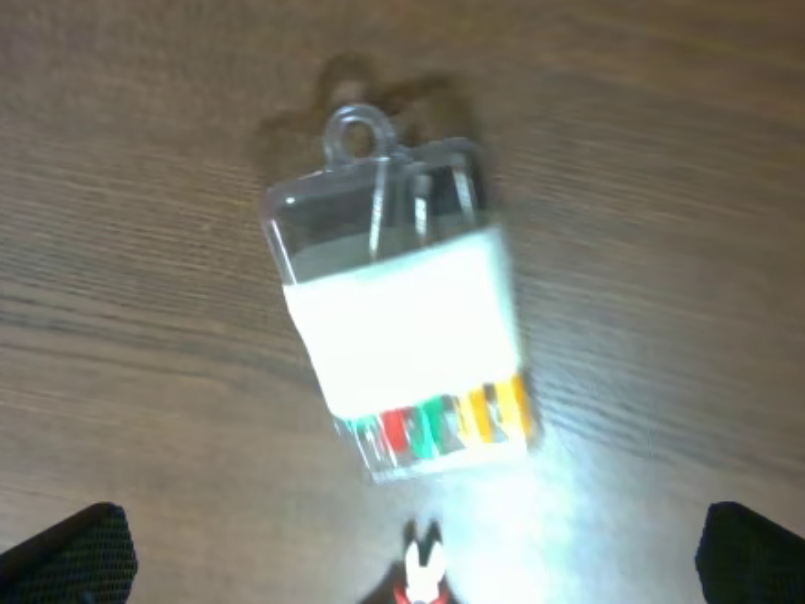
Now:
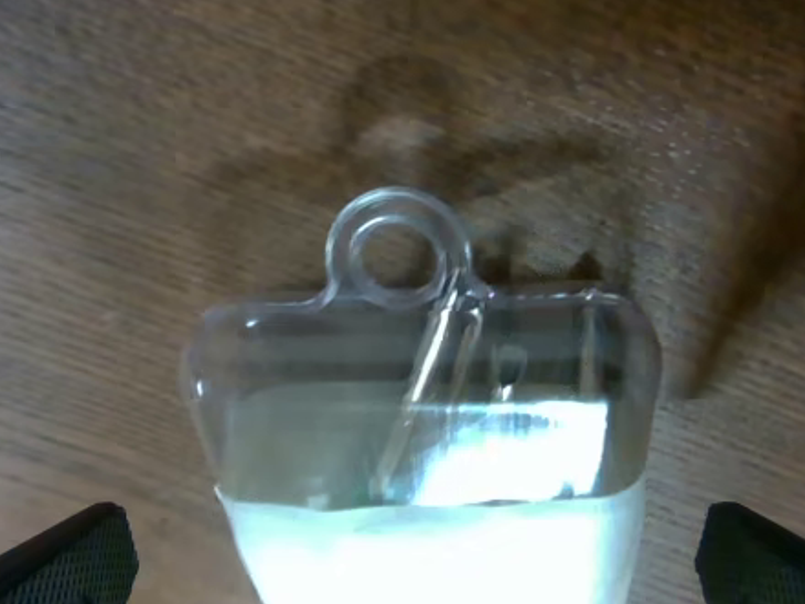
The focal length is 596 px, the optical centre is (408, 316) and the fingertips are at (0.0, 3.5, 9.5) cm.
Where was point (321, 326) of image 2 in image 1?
[325, 181]
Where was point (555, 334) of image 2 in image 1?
[437, 156]
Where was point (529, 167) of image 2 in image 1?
[415, 94]
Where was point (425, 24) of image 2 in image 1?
[353, 36]
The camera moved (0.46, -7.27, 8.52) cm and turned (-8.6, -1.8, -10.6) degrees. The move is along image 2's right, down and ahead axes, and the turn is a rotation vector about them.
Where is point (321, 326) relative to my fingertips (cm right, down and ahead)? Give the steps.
In image 1: (325, 181)
Lens distortion: small
Corrected for the turn = (325, 181) rotated by (8.6, 1.8, 10.6) degrees = (376, 72)
Disparity in y = 72 - 326 = -254 px
Pixels from centre = 72 - 316 = -244 px
Depth = (focal length · move down - pixels from centre · move ahead) / disparity = (596 · (-7.27) - (-244) · 8.52) / (-254) = (-4332.92 - (-2078.88)) / (-254) = -2254.04 / (-254) = 8.9 cm
Right of the camera = (x - centre x) · depth / focal length = (321 - 408) · 8.9 / 596 = -1.3 cm
Down from the camera = (y - centre y) · depth / focal length = (326 - 316) · 8.9 / 596 = 0.1 cm
From the fingertips = (right, down, depth) - fingertips = (-1.3, 0.1, 8.9) - (0.0, 3.5, 9.5) = (-1.3, -3.4, -0.6) cm
Would closing now pinch that exact spot? no
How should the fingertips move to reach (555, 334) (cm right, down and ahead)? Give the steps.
In image 1: (437, 156)
Lens distortion: small
Corrected for the turn = (437, 156) rotated by (8.6, 1.8, 10.6) degrees = (497, 66)
Disparity in y = 66 - 334 = -268 px
Pixels from centre = 66 - 316 = -250 px
Depth = (focal length · move down - pixels from centre · move ahead) / disparity = (596 · (-7.27) - (-250) · 8.52) / (-268) = (-4332.92 - (-2130)) / (-268) = -2202.92 / (-268) = 8.2 cm
Right of the camera = (x - centre x) · depth / focal length = (555 - 408) · 8.2 / 596 = 2.0 cm
Down from the camera = (y - centre y) · depth / focal length = (334 - 316) · 8.2 / 596 = 0.2 cm
From the fingertips = (right, down, depth) - fingertips = (2.0, 0.2, 8.2) - (0.0, 3.5, 9.5) = (2.0, -3.3, -1.3) cm
Would closing now pinch that exact spot? no
